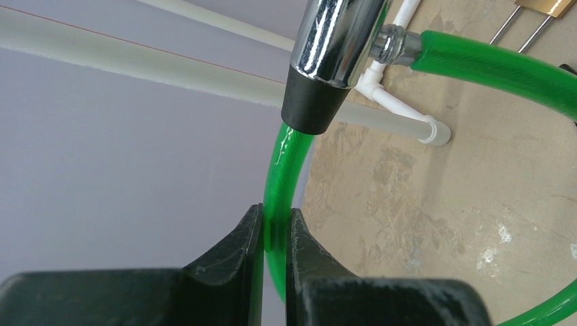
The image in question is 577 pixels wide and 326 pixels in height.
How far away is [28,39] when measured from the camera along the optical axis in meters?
0.181

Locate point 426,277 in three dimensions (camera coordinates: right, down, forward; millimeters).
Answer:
(205, 171, 444)

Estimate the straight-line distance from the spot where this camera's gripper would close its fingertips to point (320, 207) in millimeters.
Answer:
559

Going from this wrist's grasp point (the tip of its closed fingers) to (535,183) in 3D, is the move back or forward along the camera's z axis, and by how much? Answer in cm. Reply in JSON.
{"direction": "forward", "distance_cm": 19.5}

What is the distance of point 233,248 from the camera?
8.9 cm

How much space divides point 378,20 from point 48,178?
65.4 cm

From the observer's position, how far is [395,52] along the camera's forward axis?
0.287 feet

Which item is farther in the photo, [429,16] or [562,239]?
[429,16]

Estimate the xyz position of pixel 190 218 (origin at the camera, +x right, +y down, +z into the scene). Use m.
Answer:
(-0.237, 0.122, 0.675)

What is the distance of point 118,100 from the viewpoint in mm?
548

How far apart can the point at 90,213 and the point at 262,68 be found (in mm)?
466

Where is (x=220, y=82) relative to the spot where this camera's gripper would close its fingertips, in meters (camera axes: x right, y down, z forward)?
(-0.054, -0.095, 0.100)

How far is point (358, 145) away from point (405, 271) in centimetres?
25.3

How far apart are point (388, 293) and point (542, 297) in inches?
16.84

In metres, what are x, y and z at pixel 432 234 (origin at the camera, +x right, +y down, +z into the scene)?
(0.216, 0.107, 0.450)

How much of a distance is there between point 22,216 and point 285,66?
594 mm

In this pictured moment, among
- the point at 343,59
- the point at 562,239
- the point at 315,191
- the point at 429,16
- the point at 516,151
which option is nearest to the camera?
the point at 343,59

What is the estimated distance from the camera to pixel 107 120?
0.548 meters

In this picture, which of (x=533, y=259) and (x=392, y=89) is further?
(x=392, y=89)

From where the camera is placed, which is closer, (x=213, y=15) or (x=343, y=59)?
(x=343, y=59)

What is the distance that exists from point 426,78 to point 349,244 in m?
0.349

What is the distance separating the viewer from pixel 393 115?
1.209 ft

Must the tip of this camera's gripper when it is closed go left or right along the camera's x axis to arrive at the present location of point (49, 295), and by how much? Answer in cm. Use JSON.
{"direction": "left", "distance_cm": 1.9}

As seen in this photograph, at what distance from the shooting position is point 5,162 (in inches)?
19.45

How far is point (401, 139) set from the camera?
1.685 feet

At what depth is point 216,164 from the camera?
2.196ft

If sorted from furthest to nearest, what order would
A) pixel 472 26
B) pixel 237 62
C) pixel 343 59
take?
pixel 237 62, pixel 472 26, pixel 343 59
